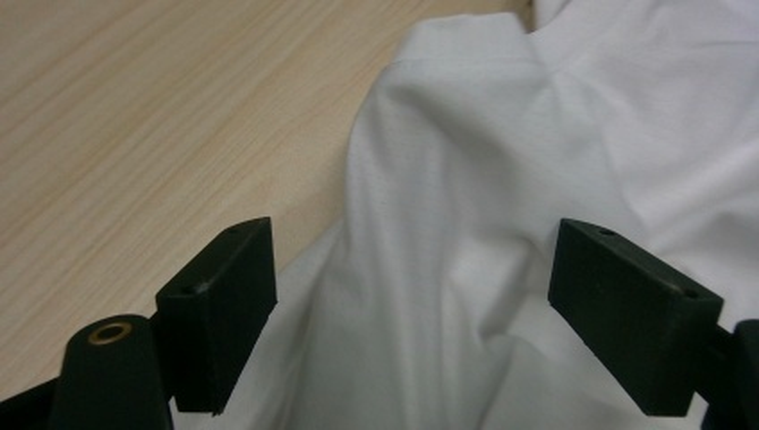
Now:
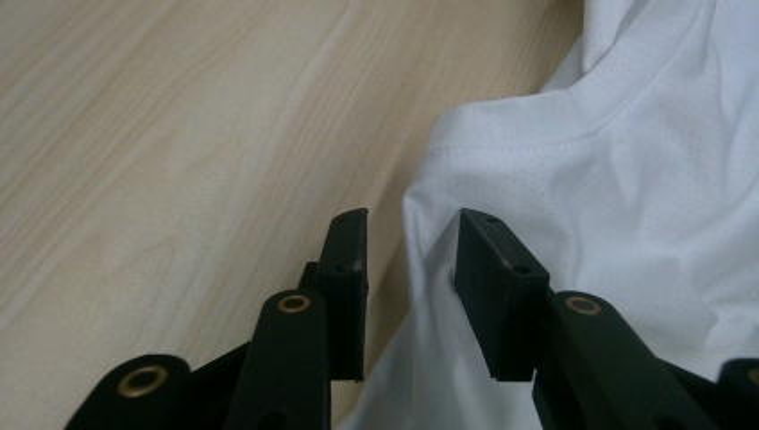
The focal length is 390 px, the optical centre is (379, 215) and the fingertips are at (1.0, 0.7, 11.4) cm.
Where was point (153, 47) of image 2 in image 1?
[264, 96]
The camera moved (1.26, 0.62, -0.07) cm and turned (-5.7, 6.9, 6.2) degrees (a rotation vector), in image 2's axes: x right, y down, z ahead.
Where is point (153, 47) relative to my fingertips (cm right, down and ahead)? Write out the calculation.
In image 1: (264, 96)
Lens distortion: small, but the point shifts too little to triangulate reliably
Estimated depth ≈ 14.7 cm
Right of the camera = (x - centre x) · depth / focal length = (153 - 379) · 14.7 / 390 = -8.5 cm
Down from the camera = (y - centre y) · depth / focal length = (47 - 215) · 14.7 / 390 = -6.3 cm
From the fingertips = (right, down, depth) - fingertips = (-8.5, -6.3, 14.7) - (1.0, 0.7, 11.4) = (-9.5, -7.0, 3.3) cm
Would closing now pinch that exact spot? no
